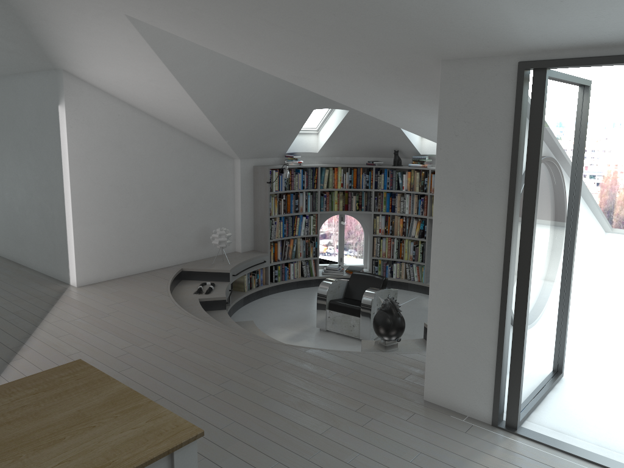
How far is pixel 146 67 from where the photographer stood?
17.7 ft

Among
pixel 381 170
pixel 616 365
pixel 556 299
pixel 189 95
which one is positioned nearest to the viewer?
pixel 616 365

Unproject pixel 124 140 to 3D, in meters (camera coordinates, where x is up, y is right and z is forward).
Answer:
(0.99, -2.41, 6.93)

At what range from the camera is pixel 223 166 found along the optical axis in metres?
8.24

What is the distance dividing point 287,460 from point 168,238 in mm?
4883

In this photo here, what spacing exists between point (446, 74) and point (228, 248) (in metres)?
5.59

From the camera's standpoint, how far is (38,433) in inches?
84.1

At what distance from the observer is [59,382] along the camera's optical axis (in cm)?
255

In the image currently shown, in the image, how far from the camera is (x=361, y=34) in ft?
11.8

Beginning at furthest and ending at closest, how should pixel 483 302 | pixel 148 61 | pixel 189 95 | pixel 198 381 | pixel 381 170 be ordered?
pixel 381 170 > pixel 189 95 > pixel 148 61 > pixel 198 381 > pixel 483 302

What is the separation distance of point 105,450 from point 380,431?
2073 millimetres

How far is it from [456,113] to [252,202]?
5.40 metres

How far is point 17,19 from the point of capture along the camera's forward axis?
507cm

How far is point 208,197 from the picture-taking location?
809 cm

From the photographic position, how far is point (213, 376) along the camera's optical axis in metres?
4.36

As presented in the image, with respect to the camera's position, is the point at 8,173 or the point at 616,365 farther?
the point at 8,173

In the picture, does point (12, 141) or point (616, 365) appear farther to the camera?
point (12, 141)

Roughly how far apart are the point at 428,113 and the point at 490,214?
1363mm

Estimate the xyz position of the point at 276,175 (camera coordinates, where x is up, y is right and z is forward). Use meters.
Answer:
(0.66, -0.56, 8.48)

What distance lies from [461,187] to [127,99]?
4.71m

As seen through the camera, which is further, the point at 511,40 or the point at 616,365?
the point at 616,365

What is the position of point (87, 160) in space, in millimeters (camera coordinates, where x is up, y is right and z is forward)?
(698, -2740, 6591)

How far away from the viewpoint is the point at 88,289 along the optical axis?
6585mm
